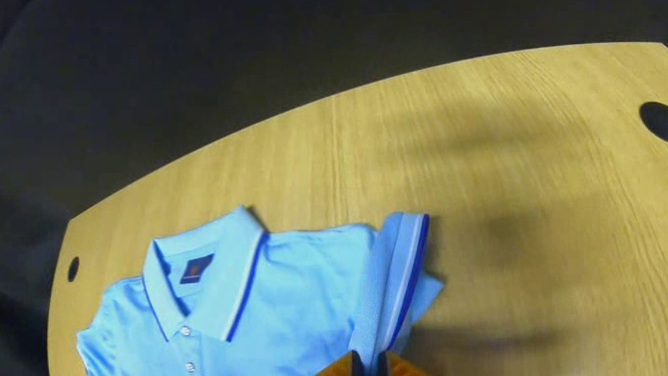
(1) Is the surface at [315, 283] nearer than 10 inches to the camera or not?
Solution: Yes.
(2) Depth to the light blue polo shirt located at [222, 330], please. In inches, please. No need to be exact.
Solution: Approx. 9 inches.
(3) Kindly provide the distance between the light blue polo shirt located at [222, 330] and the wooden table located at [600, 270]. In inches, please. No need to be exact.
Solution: Approx. 11 inches.
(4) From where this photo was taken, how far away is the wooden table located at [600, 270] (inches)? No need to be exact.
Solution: Approx. 6 inches.
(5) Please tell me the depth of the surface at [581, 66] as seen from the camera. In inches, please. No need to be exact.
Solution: Approx. 9 inches.
